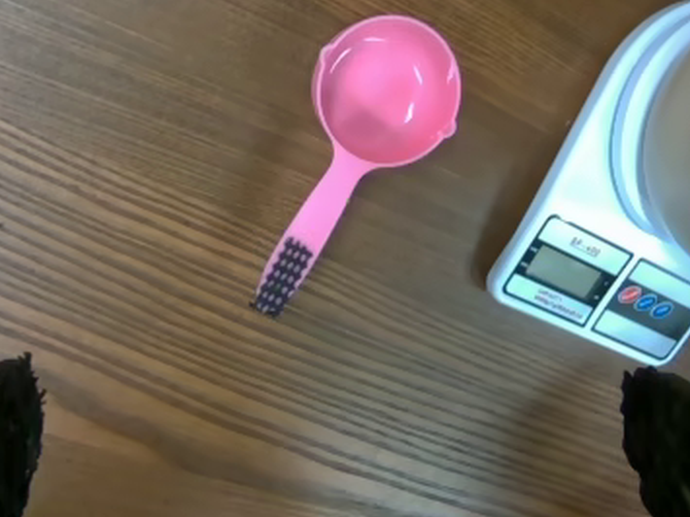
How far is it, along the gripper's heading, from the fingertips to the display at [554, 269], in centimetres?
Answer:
Looking down the gripper's axis, the fingertips are behind the display at [554, 269] by 23.9cm.
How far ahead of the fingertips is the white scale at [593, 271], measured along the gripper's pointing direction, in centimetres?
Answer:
Along where the gripper points, the separation between its tips and the white scale at [593, 271] is 24.3cm.
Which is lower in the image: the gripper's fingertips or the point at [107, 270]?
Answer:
The gripper's fingertips are lower in the image.
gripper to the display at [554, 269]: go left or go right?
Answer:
Horizontally, the display at [554, 269] is offset from the gripper to the right.
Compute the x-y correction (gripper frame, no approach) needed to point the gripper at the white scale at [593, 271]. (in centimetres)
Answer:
To center the white scale at [593, 271] on the tool axis, the gripper moves 14.8cm right and 14.4cm down.
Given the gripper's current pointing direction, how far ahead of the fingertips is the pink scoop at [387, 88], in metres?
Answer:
The forward offset of the pink scoop at [387, 88] from the gripper's fingertips along the tool axis is 0.250m.
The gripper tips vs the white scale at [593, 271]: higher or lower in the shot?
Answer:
The gripper tips are lower in the shot.
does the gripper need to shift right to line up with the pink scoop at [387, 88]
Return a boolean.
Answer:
True
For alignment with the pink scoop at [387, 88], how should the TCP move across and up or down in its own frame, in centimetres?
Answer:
To center the pink scoop at [387, 88] on the tool axis, the gripper moves 2.2cm right and 3.3cm down.
